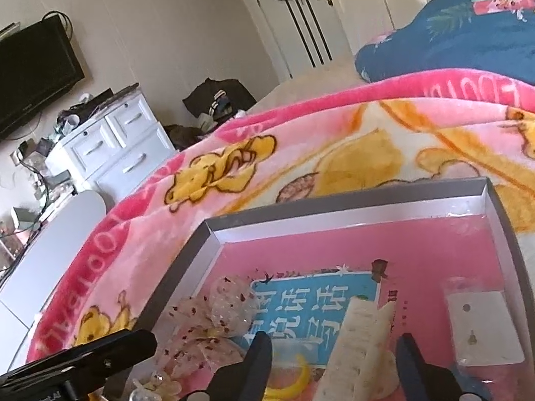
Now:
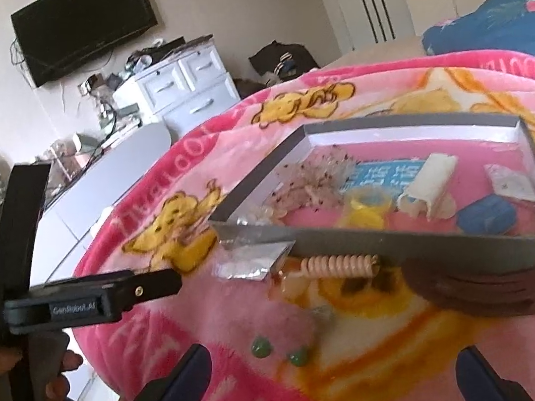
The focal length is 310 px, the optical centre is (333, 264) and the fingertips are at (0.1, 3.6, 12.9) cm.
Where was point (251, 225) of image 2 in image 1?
out of view
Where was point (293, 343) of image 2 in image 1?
out of view
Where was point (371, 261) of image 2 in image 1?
out of view
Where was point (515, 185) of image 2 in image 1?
[487, 331]
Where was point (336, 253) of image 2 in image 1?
out of view
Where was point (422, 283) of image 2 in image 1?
out of view
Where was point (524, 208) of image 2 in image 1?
[502, 384]
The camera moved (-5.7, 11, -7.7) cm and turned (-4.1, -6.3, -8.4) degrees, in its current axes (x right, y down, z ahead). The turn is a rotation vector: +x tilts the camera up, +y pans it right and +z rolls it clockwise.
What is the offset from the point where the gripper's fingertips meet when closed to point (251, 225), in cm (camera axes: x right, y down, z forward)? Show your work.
Same point in image 1: out of view, so can't triangulate
Depth ≈ 26.3 cm
Right of the camera ≈ -7.2 cm
Down from the camera ≈ -3.4 cm
From the fingertips = (right, down, depth) - fingertips = (-7.2, -3.4, 26.3) - (0.1, 3.6, 12.9) = (-7.3, -7.0, 13.4) cm
Between the fingers? no
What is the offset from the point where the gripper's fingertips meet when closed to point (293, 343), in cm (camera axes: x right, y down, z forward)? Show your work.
Same point in image 1: out of view, so can't triangulate
Depth ≈ 18.0 cm
Right of the camera = (x - centre x) * depth / focal length = (293 - 333) * 18.0 / 310 = -2.3 cm
Down from the camera = (y - centre y) * depth / focal length = (343 - 264) * 18.0 / 310 = 4.6 cm
From the fingertips = (right, down, depth) - fingertips = (-2.3, 4.6, 18.0) - (0.1, 3.6, 12.9) = (-2.4, 1.0, 5.1) cm
Between the fingers? no
